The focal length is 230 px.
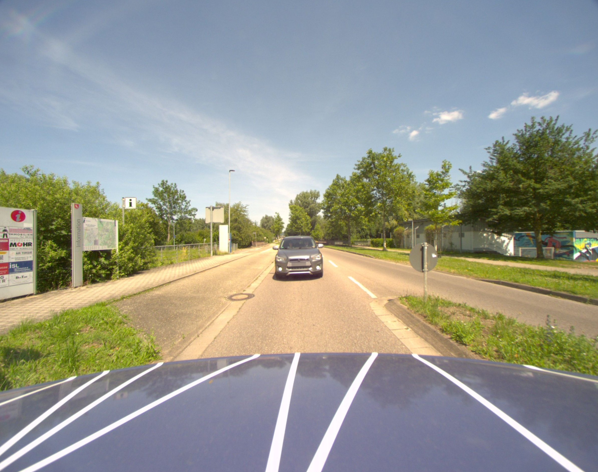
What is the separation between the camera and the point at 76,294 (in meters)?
6.29

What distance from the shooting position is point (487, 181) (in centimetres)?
2007

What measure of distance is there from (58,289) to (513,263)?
24.6 meters

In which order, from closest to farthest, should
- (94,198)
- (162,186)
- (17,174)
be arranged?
(17,174) < (94,198) < (162,186)

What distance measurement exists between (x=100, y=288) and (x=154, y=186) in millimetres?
44853

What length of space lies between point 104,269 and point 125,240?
1.18m

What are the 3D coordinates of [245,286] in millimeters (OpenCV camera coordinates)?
(-1897, 1773, 7991)

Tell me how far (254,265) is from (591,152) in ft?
77.6

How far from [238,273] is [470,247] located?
25.4 metres

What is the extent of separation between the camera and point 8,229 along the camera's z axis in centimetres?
512

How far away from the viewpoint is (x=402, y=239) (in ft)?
118

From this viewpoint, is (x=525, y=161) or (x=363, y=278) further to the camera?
(x=525, y=161)

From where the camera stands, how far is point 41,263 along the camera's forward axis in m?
6.21

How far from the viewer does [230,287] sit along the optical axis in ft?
25.7

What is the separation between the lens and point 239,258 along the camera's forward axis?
1733 centimetres

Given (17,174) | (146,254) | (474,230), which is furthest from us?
(474,230)

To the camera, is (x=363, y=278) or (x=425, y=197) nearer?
(x=363, y=278)

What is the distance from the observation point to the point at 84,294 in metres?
6.33

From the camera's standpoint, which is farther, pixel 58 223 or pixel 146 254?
pixel 146 254

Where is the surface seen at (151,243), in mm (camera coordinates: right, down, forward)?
(-6683, 359, 10307)

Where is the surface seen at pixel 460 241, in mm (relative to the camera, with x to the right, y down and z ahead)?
(18349, 667, 26042)

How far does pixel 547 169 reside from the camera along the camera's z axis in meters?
16.9

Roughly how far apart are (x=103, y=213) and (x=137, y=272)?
102 inches
